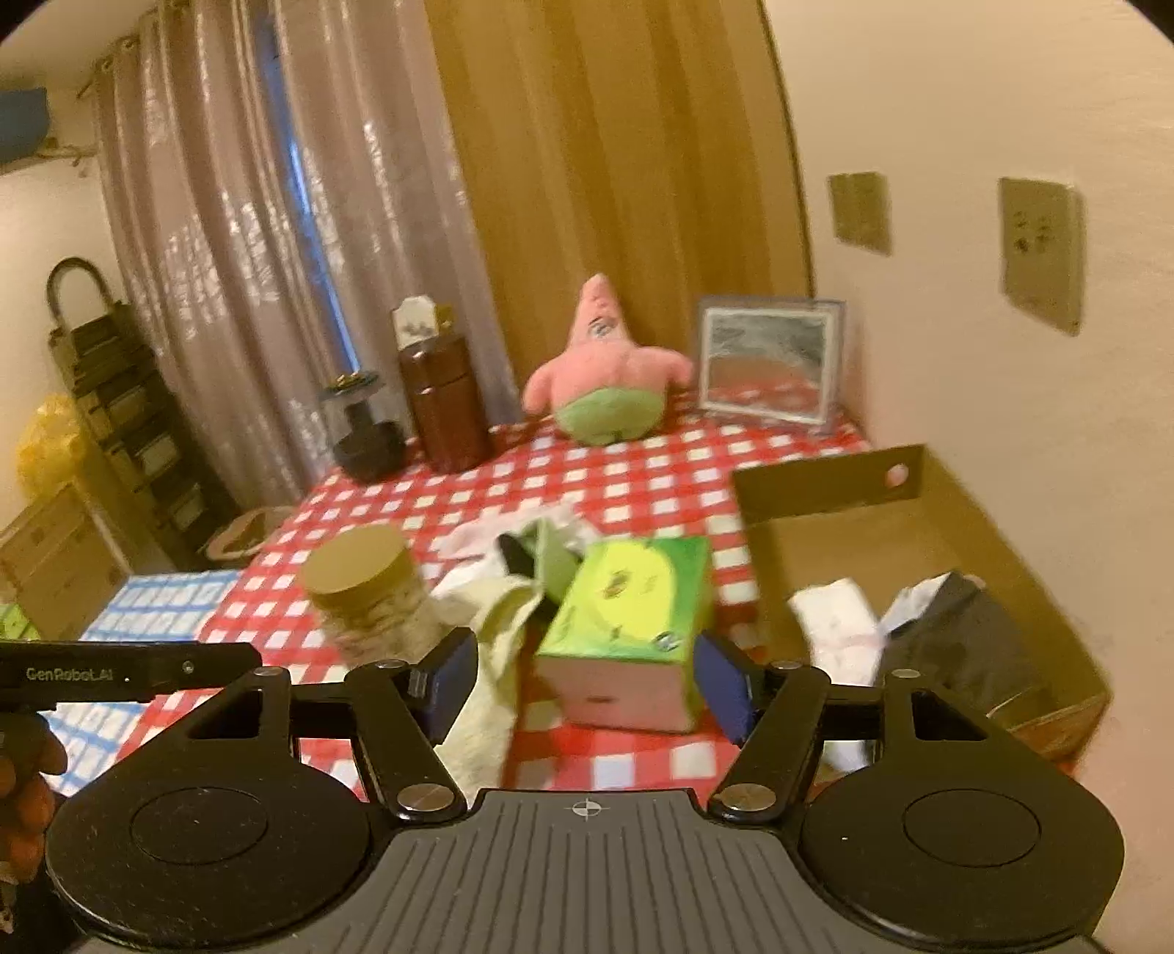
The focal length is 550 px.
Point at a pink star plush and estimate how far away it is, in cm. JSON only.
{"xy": [606, 375], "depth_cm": 70.9}
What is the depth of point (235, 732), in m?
0.07
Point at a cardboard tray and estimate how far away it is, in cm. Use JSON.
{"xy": [830, 489], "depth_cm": 50.8}
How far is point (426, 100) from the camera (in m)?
1.27
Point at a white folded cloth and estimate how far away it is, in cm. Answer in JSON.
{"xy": [837, 624], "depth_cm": 36.7}
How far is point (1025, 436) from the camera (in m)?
0.29
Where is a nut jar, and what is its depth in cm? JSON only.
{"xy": [367, 595], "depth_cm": 36.6}
